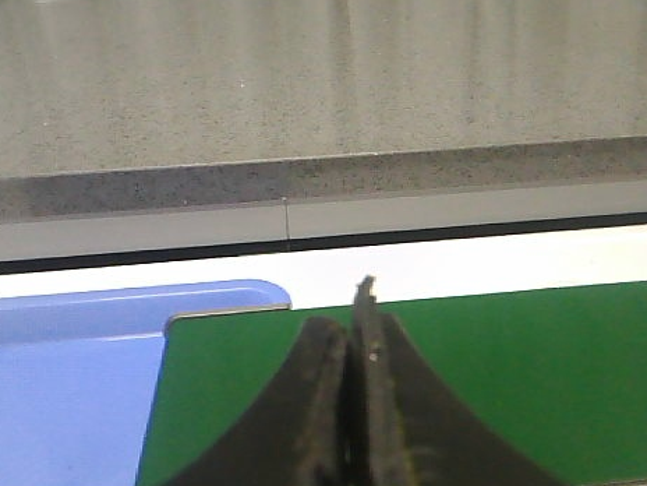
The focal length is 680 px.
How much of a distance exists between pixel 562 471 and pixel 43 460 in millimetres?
308

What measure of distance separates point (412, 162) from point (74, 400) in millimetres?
322

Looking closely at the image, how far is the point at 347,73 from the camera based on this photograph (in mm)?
770

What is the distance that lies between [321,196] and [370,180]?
45mm

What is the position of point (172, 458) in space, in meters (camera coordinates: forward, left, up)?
(0.356, 0.076, -0.108)

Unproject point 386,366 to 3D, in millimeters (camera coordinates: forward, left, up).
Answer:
(96, -9, -17)

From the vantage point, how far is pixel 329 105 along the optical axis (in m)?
0.687

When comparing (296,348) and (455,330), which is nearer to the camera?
(296,348)

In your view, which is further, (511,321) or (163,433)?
(511,321)

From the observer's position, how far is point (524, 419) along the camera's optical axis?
1.185 ft

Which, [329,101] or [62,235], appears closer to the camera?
[62,235]

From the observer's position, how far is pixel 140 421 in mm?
464

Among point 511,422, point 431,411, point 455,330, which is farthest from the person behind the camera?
point 455,330

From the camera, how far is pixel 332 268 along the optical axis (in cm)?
60.5

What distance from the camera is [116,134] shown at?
640 millimetres

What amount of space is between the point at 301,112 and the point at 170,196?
16.1cm

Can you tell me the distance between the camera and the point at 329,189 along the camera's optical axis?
0.602 m

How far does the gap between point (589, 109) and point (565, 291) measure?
27.1 centimetres

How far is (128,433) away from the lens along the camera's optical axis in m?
0.456

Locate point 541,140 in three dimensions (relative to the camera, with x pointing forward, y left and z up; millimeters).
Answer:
(590, -191, 90)

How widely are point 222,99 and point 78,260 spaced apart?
8.47 inches

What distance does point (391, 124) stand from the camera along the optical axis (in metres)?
0.636

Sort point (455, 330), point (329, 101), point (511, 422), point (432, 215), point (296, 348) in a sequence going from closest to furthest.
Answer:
point (296, 348), point (511, 422), point (455, 330), point (432, 215), point (329, 101)
